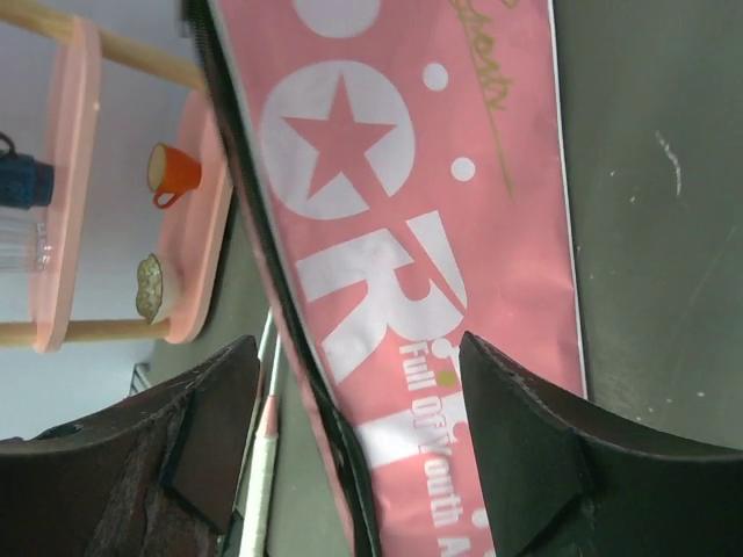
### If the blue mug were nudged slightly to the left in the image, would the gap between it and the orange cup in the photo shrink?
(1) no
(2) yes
1

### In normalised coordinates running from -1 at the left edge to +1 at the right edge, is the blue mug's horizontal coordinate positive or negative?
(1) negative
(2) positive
1

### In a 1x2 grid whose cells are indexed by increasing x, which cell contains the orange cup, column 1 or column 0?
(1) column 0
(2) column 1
1

